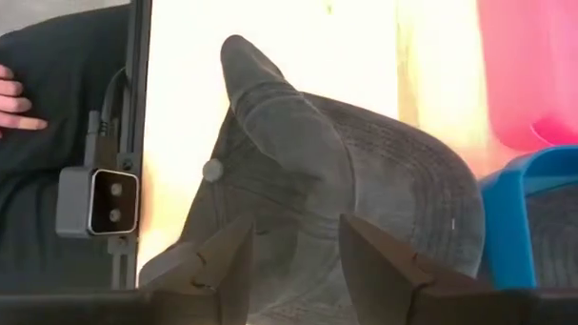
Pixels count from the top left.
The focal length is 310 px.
1. Which of the blue bin at column 538, row 172 and the pink bin at column 528, row 27 is closer to the fingertips?
closer: the blue bin
2. In the direction the gripper is pointing, how far off is the hat at column 316, row 160?
6.8 centimetres more.
3. The gripper must shift which way to line up with the hat at column 316, row 160, left or right?
Right, I think.
